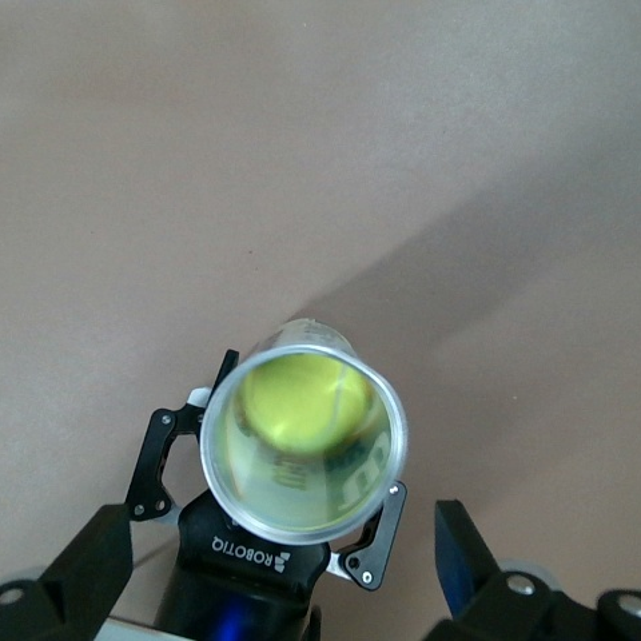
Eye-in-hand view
(1) Quick one: is the plastic cup at <305, 434> under 3.4 cm wide?
Solution: No
(2) What depth would a depth sensor at the camera report for the tennis ball at <305, 401>? (in cm) Digits only.
Solution: 21.8
